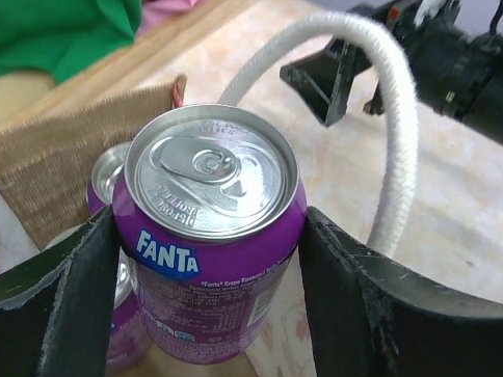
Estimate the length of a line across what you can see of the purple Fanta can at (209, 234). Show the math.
True size ≈ 5.9 cm
Edges: (114, 198), (287, 263)
Size in pixels = √((287 − 114)² + (263 − 198)²) = 185 px
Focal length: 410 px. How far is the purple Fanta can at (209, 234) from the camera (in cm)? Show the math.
Distance = focal length × true size ÷ size in pixels = 410 × 5.9 ÷ 185 = 13.1 cm
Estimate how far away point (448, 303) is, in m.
0.064
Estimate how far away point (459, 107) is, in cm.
28.6
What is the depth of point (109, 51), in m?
0.428
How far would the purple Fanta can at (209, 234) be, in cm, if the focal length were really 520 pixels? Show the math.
Distance = focal length × true size ÷ size in pixels = 520 × 5.9 ÷ 185 = 16.6 cm
